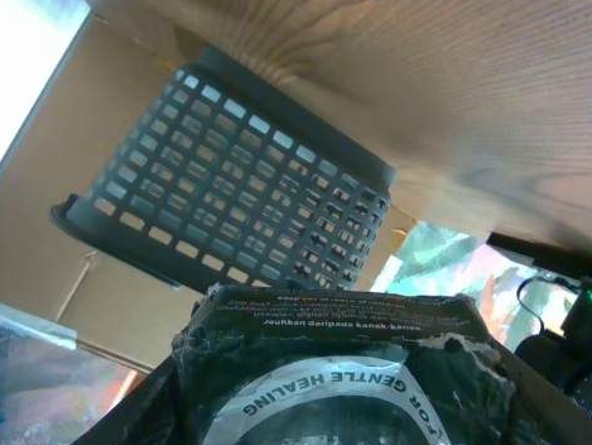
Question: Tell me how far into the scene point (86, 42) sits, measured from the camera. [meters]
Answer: Looks like 0.804m.

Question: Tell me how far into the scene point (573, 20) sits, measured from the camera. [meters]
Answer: Looks like 0.155m.

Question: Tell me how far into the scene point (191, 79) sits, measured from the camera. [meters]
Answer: Looks like 0.498m.

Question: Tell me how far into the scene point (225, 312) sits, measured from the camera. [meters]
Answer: Looks like 0.082m.

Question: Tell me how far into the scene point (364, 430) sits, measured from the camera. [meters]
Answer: Looks like 0.074m.

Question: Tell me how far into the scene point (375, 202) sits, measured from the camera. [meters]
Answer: Looks like 0.581m.

